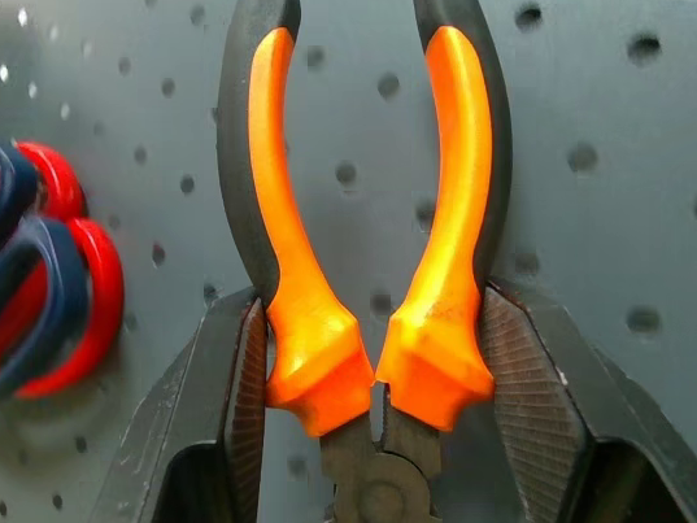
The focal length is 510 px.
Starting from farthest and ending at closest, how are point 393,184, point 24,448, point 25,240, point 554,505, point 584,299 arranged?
point 24,448
point 25,240
point 393,184
point 584,299
point 554,505

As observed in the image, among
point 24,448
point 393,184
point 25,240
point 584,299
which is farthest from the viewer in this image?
point 24,448

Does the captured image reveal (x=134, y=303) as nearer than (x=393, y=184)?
No

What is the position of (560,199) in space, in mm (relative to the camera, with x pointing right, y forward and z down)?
(42, 104, -12)

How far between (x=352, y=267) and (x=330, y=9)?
0.226 feet

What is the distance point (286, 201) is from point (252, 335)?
2.3 cm

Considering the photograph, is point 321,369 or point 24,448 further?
point 24,448

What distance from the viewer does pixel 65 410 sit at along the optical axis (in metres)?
0.165

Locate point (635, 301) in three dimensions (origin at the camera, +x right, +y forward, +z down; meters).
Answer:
(0.053, 0.098, 0.008)

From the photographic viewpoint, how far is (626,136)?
102 mm

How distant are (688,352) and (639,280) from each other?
0.015m

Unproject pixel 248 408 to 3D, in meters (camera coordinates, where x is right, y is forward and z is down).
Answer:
(-0.015, 0.076, 0.022)

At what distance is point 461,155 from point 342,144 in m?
0.044

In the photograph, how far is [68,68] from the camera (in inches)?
7.06

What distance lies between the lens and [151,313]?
152mm

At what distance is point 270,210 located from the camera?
3.39 inches

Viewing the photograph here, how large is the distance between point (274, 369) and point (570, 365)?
0.153ft

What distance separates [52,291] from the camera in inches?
5.32

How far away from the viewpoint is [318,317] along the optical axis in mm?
88

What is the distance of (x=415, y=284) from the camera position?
0.304ft

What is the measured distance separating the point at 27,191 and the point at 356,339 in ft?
0.414

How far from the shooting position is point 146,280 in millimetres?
154
